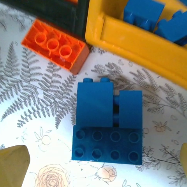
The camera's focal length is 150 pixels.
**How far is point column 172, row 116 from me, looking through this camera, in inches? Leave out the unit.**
5.8

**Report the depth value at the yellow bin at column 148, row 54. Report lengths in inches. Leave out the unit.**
4.8

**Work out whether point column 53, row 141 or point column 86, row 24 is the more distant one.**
point column 53, row 141

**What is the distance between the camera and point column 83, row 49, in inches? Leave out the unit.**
6.0

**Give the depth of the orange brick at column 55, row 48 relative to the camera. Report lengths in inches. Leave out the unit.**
6.2

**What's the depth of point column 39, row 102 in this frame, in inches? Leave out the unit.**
6.9

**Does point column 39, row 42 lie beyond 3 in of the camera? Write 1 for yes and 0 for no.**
1

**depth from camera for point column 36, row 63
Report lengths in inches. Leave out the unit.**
7.2

